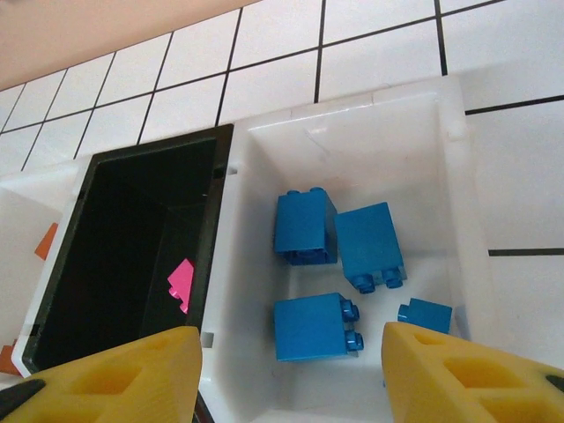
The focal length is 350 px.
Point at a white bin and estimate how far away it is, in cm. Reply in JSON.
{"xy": [392, 145], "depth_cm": 19.1}
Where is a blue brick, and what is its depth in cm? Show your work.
Position in the image: (304, 231)
Endpoints: (304, 192), (306, 264)
Apparent span = sqrt((306 - 304)^2 + (264 - 192)^2) = 72 px
Real span: about 4.7 cm
Distance from the camera = focal length * real span / apparent span = 350 * 4.7 / 72 = 22.8 cm
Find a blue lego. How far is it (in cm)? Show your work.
Position in the image: (314, 326)
Endpoints: (275, 331), (354, 322)
Apparent span = sqrt((354 - 275)^2 + (331 - 322)^2) = 80 px
Real span: about 4.5 cm
Distance from the camera = focal length * real span / apparent span = 350 * 4.5 / 80 = 19.7 cm
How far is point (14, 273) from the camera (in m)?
0.30
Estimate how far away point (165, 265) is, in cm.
28.3
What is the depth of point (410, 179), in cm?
21.9
